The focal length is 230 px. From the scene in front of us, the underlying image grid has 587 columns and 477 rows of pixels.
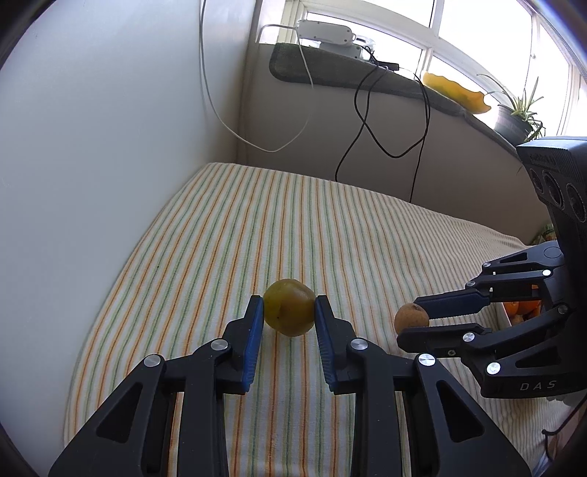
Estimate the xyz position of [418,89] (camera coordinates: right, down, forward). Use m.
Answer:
(0.260, -0.311, 0.317)

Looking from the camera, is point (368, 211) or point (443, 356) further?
point (368, 211)

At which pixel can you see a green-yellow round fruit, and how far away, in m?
(289, 306), 0.115 m

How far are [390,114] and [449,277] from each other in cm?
33.2

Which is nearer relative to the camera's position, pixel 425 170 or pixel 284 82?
pixel 284 82

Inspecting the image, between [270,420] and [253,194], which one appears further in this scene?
[253,194]

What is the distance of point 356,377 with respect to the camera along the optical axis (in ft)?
0.211

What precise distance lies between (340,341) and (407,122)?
18.06 inches

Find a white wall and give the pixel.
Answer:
[91, 165]

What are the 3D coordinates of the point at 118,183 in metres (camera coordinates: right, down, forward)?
(-0.126, -0.045, 0.128)

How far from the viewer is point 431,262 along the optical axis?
0.210 m

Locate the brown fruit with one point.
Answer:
[409, 316]

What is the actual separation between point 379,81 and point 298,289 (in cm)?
42.2

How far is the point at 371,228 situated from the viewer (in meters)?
0.233

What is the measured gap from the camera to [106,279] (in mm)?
128

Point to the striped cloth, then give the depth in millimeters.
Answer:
[256, 228], 204 millimeters

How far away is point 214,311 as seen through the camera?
14.1cm

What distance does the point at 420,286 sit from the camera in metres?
0.185

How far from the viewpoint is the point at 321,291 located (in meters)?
0.167

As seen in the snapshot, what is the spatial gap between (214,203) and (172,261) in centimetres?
8.1

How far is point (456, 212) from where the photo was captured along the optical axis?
1.649 feet
